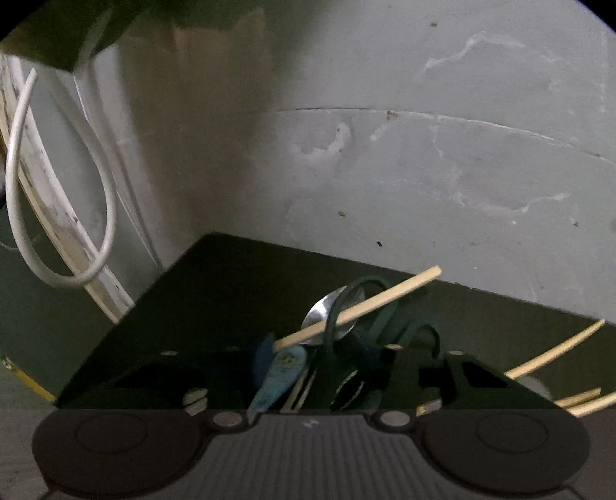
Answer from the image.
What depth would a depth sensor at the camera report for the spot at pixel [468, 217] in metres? About 0.181 m
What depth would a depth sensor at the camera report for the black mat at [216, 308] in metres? About 0.239 m
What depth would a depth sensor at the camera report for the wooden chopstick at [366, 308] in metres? About 0.159 m
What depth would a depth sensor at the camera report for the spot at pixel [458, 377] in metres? About 0.067 m
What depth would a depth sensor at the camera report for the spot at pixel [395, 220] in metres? About 0.214 m
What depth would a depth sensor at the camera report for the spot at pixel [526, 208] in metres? About 0.151 m
